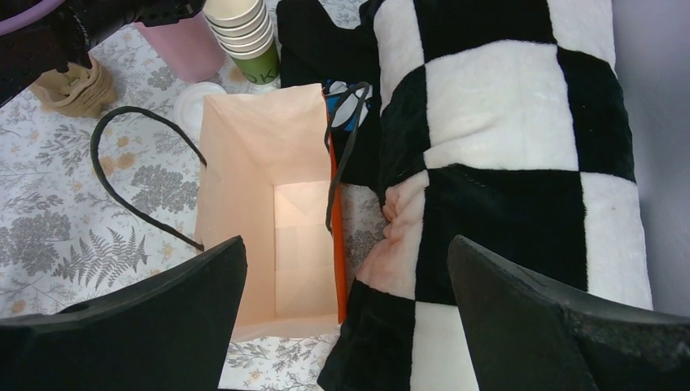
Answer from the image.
1. Tell me the distance from the viewpoint to the surface at <312, 314>. [inches]
about 20.5 inches
2. Tell me the distance from the viewpoint to the surface at <257, 43>. [inches]
about 20.7 inches
3. Tell me the distance from the viewpoint to the surface at <262, 248>. [inches]
about 18.8 inches
4. Tell me the distance from the viewpoint to the surface at <259, 66>. [inches]
about 22.6 inches
5. Tell me the distance from the viewpoint to the surface at <198, 46>. [inches]
about 23.0 inches
